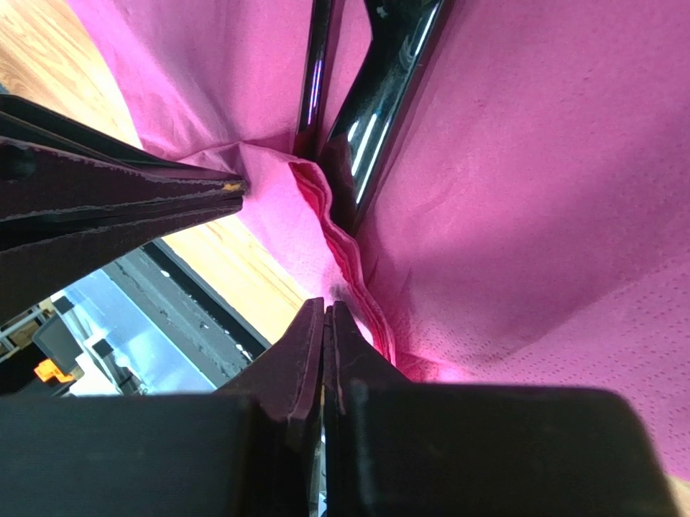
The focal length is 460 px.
What distance is the napkin at <571, 215> from the camera at? Answer in metres. No need to be exact. Just the number. 0.09
Depth comparison between the knife at <388, 97> and the surface at <663, 171>: which is farther? knife at <388, 97>
Camera distance of the surface at <494, 174>? Answer in metres. No need to be exact. Just the number. 0.10
Estimate how far from the lens the surface at <415, 191> is. Answer in metres. No need to be exact. Just the number. 0.11
